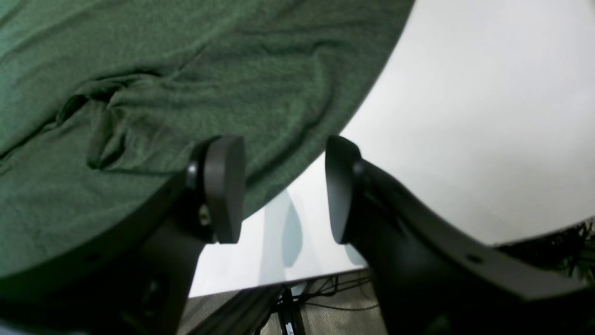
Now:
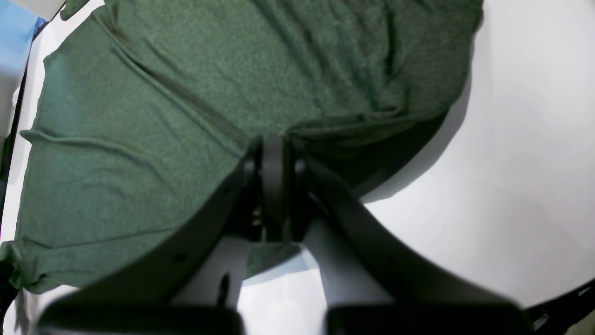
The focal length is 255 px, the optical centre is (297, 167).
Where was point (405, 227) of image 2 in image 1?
[401, 169]
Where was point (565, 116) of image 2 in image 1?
[559, 76]
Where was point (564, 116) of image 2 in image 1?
[558, 75]
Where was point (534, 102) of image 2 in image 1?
[535, 59]
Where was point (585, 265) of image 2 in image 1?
[555, 208]
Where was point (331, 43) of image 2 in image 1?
out of view
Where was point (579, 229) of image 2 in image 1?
[555, 177]
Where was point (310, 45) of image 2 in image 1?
out of view
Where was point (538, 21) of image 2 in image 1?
out of view
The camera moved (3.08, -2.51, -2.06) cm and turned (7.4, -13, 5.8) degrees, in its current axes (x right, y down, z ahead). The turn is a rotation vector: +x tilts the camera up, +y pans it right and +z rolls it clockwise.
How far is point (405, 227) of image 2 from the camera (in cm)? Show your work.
Same point in image 1: (401, 169)
Lens distortion: small
Without the rotation = (401, 169) rotated by (-7.4, 13, -5.8) degrees = (479, 189)
Parallax in x = 479 - 405 = 74 px
Pixels from centre = 479 - 297 = 182 px
Depth = (focal length * move right - pixels from centre * move ahead) / parallax = (255 * 3.08 - 182 * (-2.06)) / 74 = (785.4 - (-374.92)) / 74 = 1160.32 / 74 = 15.7 cm
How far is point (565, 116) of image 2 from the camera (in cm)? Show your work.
Same point in image 1: (559, 76)
Lens distortion: too large to triangulate
Estimated depth: about 13.4 cm
